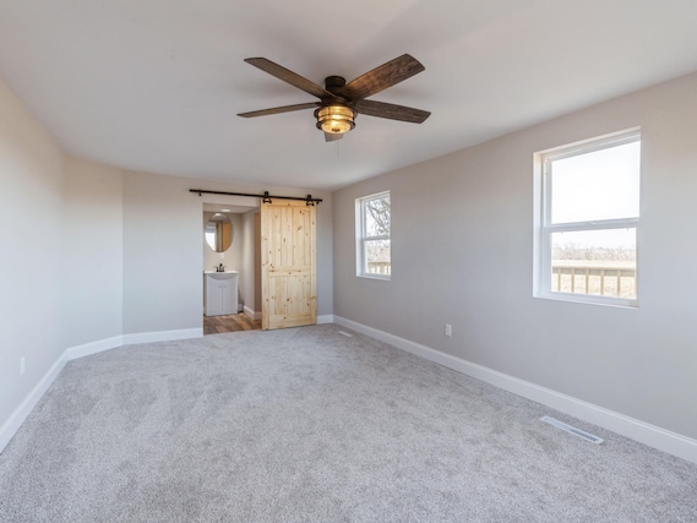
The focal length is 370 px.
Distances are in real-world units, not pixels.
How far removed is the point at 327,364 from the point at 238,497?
2220 millimetres

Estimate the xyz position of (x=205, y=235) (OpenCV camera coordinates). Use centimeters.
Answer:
(-285, -51, 731)

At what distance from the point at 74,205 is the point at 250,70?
3.38 m

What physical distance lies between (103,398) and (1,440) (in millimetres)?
825

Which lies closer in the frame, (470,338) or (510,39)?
(510,39)

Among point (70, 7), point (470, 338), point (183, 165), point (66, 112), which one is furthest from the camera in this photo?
point (183, 165)

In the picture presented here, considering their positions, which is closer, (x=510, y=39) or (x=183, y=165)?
(x=510, y=39)

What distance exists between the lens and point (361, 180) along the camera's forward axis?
5.44 metres

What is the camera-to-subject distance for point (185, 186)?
5291 millimetres

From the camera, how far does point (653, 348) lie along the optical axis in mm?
2368

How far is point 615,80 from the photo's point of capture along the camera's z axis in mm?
2278

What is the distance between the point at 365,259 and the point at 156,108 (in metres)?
3.60

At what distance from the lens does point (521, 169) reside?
3.20 m

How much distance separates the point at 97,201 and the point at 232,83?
3.22m

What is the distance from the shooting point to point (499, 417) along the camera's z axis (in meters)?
2.76

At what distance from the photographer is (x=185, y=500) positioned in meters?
1.85

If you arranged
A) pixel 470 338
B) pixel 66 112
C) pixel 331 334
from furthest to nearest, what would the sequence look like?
pixel 331 334, pixel 470 338, pixel 66 112

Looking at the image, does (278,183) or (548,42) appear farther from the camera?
(278,183)

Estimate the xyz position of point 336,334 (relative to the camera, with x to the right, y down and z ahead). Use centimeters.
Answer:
(-18, 110, 548)

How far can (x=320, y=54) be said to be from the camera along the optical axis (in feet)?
6.58

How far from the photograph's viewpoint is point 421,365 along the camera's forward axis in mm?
4010

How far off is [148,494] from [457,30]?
282 cm

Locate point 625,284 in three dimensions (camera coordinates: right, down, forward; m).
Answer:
(1.98, 0.17, 2.59)
